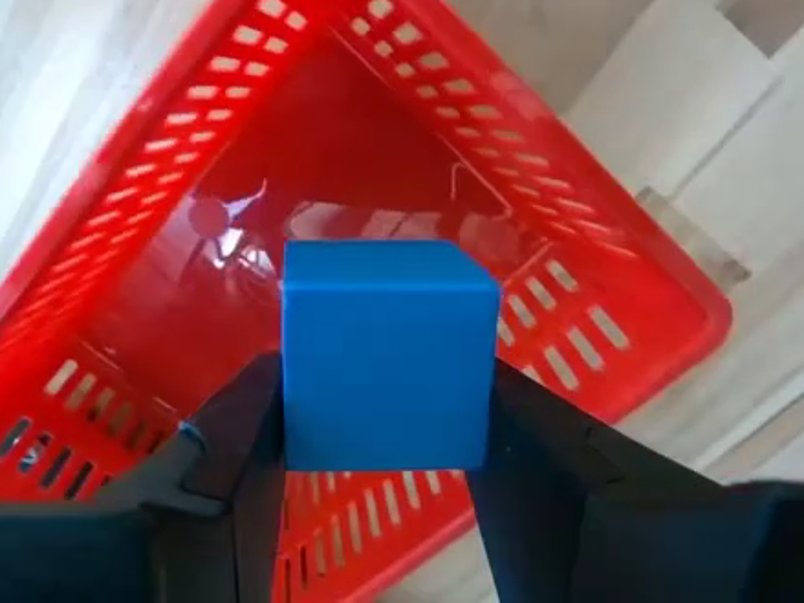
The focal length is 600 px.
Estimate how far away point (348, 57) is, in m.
0.149
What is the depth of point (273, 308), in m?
0.177
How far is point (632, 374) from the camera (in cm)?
12.1
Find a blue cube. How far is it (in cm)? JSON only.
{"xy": [389, 354], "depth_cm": 8.4}
